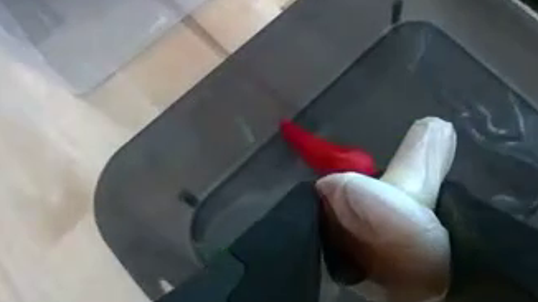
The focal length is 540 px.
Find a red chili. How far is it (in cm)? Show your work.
Pixel: (327, 149)
Edge pixels: (284, 139), (369, 174)
Size in the image = √((369 − 284)² + (174 − 139)²) = 92 px
Real size ≈ 4.7 cm
Distance from the camera = focal length × real size ÷ size in the image = 540 × 4.7 ÷ 92 = 27.6 cm
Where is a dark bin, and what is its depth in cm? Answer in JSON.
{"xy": [474, 73], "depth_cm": 28.8}
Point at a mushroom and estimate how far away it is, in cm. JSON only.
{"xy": [388, 213], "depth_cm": 9.4}
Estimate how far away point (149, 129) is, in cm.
19.5
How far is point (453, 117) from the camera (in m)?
0.281
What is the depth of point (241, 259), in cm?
7.1
